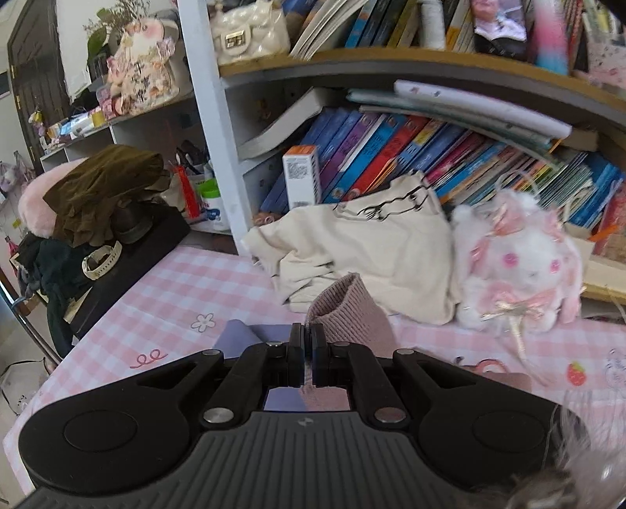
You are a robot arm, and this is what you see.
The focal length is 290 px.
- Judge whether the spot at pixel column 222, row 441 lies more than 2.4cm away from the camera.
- Yep
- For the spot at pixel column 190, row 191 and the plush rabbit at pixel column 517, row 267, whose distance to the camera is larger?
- I'd go with the spot at pixel column 190, row 191.
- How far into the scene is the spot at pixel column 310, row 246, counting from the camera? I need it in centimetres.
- It's 41.1cm away.
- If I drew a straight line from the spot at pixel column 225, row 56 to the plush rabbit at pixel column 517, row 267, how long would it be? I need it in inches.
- About 18.2in, straight-line.
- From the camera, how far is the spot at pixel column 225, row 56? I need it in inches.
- About 12.9in.
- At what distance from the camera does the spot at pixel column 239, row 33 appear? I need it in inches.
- Its depth is about 11.8in.
